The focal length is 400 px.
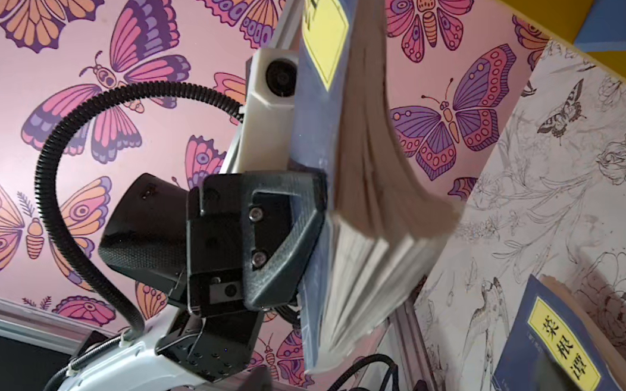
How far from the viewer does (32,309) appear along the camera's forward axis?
85.3 cm

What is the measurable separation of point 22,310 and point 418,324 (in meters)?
0.69

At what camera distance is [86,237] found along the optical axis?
2.638ft

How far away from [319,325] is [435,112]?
59.7 centimetres

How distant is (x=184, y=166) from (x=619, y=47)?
2.197 ft

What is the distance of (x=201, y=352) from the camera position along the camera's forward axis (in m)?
0.34

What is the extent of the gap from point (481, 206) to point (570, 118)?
0.20m

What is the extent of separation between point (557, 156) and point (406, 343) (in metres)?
0.41

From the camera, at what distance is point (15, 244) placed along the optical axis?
0.82 m

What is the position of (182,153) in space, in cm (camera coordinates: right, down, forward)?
(-21.0, -7.0, 74.5)

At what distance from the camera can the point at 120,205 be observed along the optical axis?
0.963 ft

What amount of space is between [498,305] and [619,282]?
0.18 m

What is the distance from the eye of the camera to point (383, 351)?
796 mm

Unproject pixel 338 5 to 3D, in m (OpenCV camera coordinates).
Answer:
(0.009, -0.058, 0.128)

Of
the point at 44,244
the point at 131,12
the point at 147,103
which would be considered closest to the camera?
the point at 131,12

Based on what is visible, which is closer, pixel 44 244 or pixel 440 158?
pixel 440 158

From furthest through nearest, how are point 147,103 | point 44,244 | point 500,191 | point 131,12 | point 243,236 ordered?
point 44,244, point 147,103, point 131,12, point 500,191, point 243,236

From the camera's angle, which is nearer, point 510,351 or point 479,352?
point 510,351

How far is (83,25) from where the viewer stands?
691 millimetres

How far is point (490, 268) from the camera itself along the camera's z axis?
53.5cm

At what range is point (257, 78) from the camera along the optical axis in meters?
0.24

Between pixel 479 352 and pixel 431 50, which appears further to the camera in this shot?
pixel 431 50

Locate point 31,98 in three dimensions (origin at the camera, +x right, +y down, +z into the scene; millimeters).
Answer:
(-427, -147, 735)
